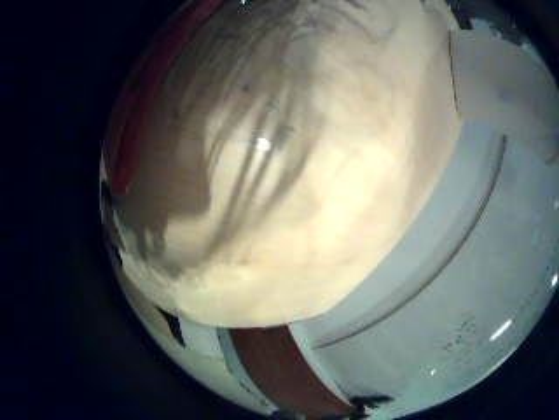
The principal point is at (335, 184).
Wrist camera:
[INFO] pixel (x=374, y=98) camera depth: 0.069 m
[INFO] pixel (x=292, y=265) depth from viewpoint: 0.101 m
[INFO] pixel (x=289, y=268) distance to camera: 0.101 m
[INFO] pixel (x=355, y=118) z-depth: 0.069 m
